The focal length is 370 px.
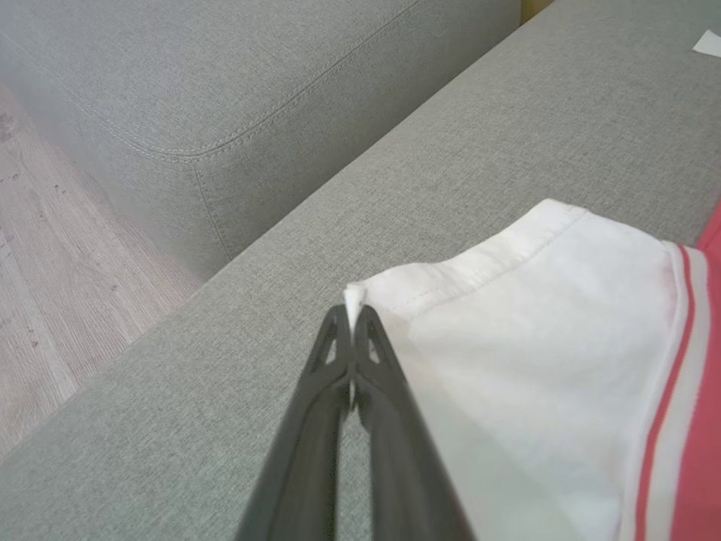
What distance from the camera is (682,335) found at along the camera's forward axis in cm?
14.5

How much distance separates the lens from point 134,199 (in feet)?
1.22

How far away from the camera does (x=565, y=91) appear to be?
0.24m

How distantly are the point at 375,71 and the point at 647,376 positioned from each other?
1.160ft

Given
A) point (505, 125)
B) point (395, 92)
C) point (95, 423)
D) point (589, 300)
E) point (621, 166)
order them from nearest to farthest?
point (589, 300) → point (95, 423) → point (621, 166) → point (505, 125) → point (395, 92)

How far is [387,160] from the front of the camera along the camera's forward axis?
24.4 centimetres

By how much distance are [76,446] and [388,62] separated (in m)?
0.41

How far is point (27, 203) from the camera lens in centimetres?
76.6

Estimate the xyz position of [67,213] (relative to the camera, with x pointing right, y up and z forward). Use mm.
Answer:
(-613, 120, 738)

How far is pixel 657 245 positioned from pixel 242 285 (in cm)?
20.6

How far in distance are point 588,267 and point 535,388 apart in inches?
2.44

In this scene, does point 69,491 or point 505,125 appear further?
point 505,125

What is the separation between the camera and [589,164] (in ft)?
0.67

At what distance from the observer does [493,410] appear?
13.7 cm

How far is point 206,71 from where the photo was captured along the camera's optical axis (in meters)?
0.33

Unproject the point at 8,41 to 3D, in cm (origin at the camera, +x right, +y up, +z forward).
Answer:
(-45.9, 30.1, 45.0)

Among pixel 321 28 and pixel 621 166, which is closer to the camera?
pixel 621 166

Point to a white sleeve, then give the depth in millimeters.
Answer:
(531,338), 152 millimeters

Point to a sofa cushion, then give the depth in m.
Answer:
(207, 75), 0.328 m
